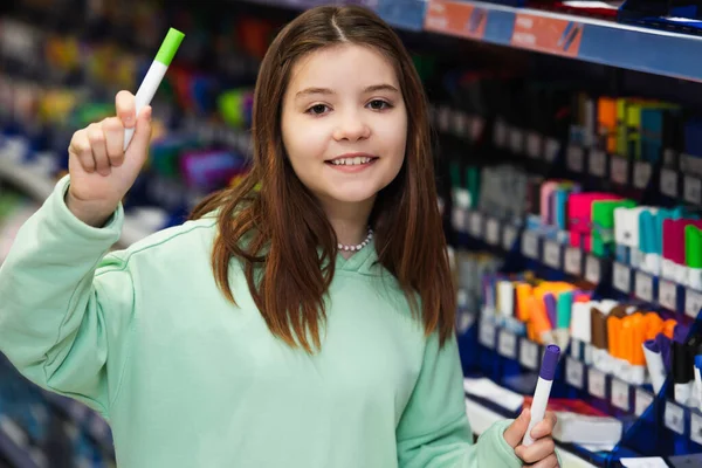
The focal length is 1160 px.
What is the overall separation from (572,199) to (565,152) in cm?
21

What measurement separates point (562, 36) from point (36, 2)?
13.0 ft

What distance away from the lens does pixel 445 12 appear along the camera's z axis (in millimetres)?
2457

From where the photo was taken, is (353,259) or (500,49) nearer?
(353,259)

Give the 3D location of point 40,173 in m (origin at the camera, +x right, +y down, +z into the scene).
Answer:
(-1.19, -0.23, 4.46)

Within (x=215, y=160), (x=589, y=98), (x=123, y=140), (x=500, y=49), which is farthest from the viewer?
(x=215, y=160)

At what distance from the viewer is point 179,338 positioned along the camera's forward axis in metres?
1.96

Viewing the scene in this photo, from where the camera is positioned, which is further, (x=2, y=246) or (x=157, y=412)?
(x=2, y=246)

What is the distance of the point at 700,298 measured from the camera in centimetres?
214

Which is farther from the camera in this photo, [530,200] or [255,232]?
[530,200]

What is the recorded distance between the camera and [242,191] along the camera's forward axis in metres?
2.05

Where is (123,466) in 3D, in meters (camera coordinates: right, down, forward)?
(-0.40, 0.41, 2.06)

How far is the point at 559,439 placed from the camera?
7.37 feet

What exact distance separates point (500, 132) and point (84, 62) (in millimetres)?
2547

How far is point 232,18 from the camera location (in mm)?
4254

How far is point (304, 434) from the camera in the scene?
1979mm

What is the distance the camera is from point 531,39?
7.19 ft

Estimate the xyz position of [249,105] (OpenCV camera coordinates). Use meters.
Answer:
(-0.33, -0.42, 3.77)

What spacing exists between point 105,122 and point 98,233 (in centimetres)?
16

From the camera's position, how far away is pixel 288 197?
6.57 ft

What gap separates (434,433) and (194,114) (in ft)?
7.65

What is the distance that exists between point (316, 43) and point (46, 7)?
382cm

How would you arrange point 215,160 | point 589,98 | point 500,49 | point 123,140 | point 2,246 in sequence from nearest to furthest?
point 123,140 → point 589,98 → point 500,49 → point 215,160 → point 2,246
